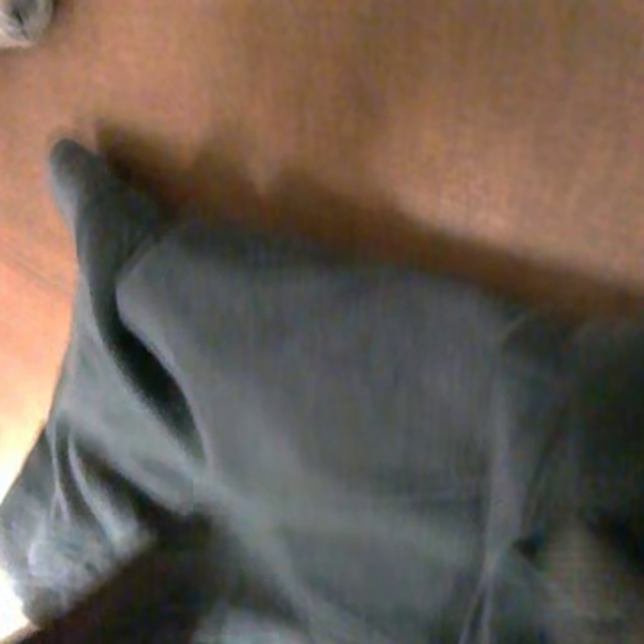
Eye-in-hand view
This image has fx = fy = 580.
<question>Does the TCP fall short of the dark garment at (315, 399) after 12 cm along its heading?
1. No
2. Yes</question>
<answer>1.</answer>
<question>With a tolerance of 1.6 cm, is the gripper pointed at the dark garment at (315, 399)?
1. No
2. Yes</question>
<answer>1.</answer>
